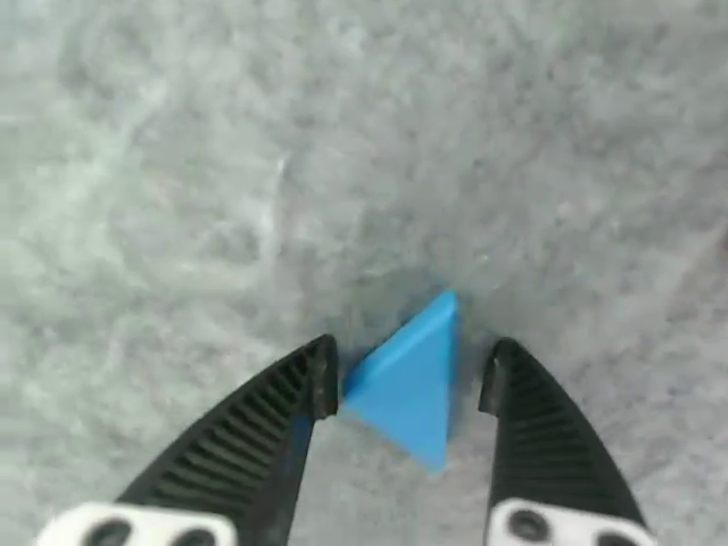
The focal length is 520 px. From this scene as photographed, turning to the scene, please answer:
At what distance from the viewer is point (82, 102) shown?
9.7 centimetres

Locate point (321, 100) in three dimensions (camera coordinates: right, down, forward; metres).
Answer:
(-0.007, -0.031, 0.096)

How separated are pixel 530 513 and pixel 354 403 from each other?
2.03 inches

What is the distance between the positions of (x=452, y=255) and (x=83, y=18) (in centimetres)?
8.1

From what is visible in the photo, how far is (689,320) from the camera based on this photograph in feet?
0.38

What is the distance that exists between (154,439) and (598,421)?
0.11 meters

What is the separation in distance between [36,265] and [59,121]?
3.3cm

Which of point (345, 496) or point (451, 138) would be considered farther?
point (345, 496)

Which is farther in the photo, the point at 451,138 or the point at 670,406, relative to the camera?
the point at 670,406

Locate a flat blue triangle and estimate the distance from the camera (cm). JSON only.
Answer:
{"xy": [400, 380], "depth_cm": 11.6}

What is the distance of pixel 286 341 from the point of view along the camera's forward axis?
119 millimetres

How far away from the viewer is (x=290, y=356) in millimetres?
114

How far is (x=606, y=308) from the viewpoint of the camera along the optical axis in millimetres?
114

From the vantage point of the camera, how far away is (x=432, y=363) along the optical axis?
0.11m

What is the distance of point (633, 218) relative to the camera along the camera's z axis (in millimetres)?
105

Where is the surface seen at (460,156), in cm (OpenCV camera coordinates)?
(1.9, -2.1, 9.9)

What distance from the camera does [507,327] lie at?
116 millimetres
